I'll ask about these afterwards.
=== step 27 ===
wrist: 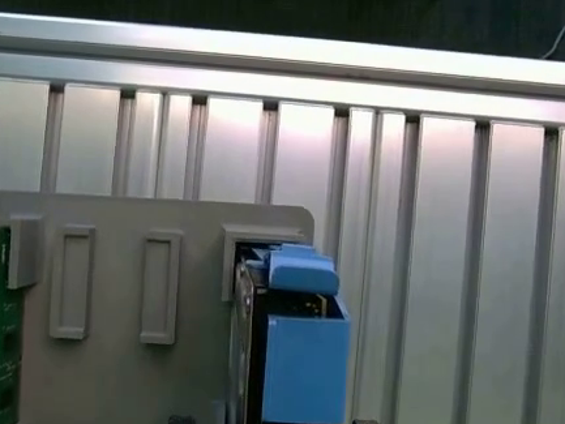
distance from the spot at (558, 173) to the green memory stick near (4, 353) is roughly 313 mm
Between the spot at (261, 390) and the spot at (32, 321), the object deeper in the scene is the spot at (32, 321).
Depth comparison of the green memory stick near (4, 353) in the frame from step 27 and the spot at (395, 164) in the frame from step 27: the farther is the spot at (395, 164) in the frame from step 27.
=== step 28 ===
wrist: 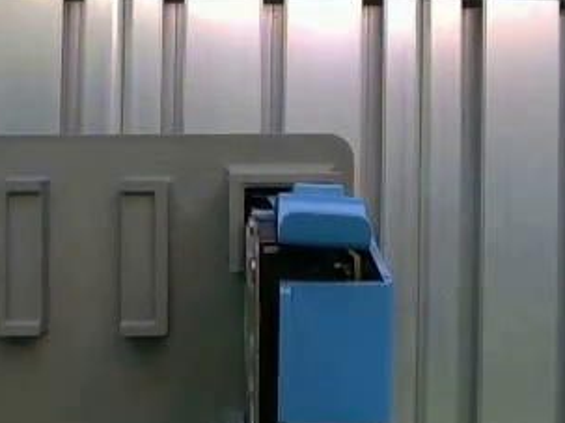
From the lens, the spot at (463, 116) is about 296 mm away.
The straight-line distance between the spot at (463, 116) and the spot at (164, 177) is 121 mm.
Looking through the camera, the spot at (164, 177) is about 278 mm away.
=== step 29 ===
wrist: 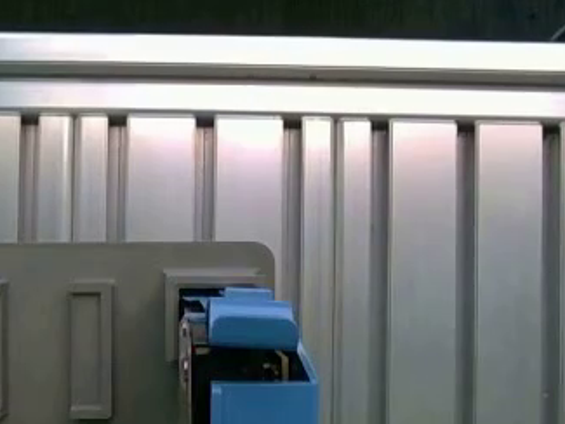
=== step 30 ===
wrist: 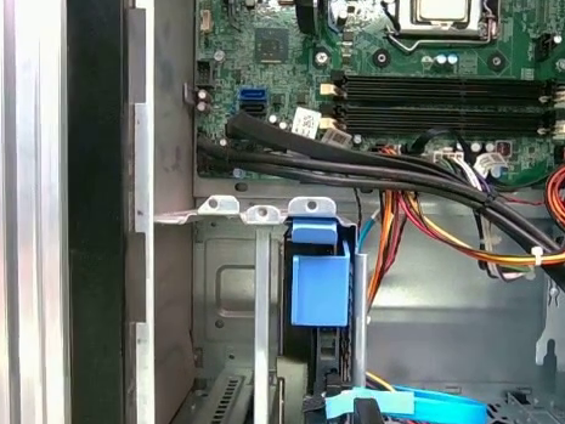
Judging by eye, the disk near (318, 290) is 177 mm from the camera.
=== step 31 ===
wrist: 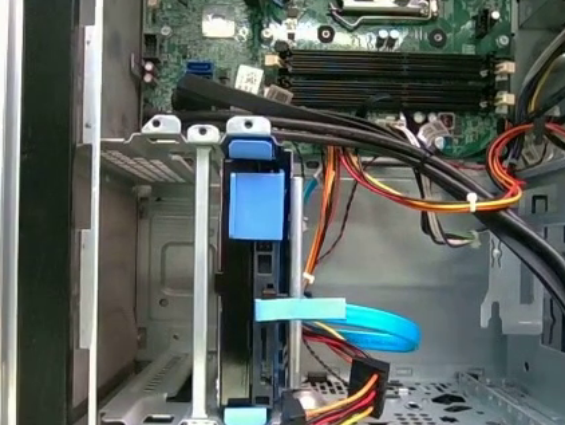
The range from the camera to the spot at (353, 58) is 352 mm.
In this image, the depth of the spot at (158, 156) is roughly 244 mm.
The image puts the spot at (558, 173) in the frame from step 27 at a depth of 301 mm.
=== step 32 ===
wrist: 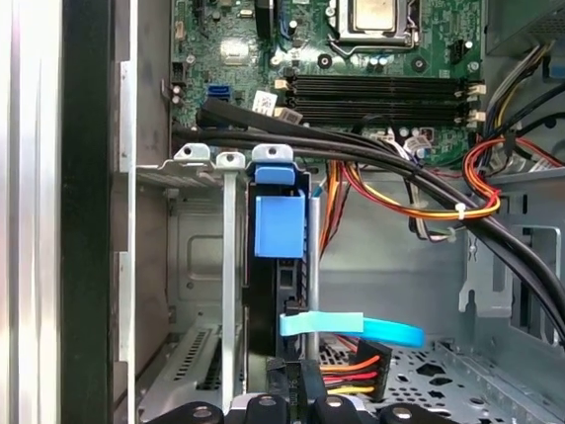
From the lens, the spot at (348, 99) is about 308 mm away.
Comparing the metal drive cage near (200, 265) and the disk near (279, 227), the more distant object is the metal drive cage.
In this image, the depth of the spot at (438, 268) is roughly 332 mm.
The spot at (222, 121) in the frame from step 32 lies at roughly 249 mm from the camera.
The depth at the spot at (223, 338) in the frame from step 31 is 209 mm.
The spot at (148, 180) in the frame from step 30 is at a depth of 169 mm.
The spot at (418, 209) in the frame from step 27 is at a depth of 293 mm.
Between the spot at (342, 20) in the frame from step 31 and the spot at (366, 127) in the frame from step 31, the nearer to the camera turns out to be the spot at (366, 127) in the frame from step 31.
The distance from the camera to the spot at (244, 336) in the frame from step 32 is 171 mm.
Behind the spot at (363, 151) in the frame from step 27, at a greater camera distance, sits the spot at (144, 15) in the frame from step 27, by 749 mm.
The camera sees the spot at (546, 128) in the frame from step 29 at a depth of 337 mm.
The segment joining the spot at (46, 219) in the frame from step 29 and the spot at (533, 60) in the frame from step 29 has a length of 231 mm.
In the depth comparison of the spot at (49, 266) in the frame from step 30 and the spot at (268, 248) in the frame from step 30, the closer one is the spot at (268, 248) in the frame from step 30.
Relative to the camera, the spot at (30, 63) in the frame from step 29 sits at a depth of 299 mm.
